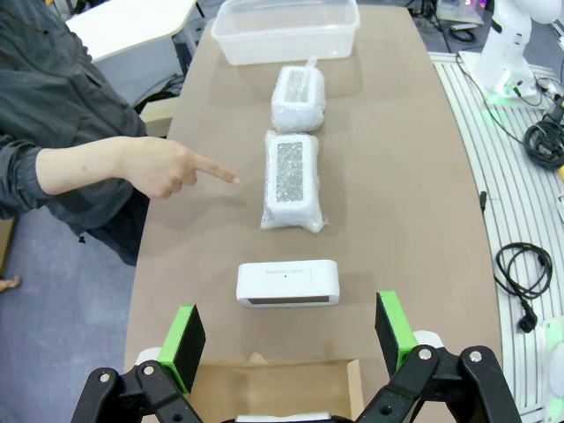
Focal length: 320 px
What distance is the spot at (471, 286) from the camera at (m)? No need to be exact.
0.43

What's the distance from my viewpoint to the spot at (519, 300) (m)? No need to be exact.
0.52

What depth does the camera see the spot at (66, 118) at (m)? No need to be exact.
0.51

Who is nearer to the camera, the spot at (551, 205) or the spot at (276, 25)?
spot at (551, 205)

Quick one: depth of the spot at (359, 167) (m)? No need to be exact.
0.54

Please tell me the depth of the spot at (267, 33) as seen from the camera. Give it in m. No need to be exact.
0.60

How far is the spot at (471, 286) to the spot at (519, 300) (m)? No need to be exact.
0.22

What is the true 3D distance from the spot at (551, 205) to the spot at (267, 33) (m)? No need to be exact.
0.78

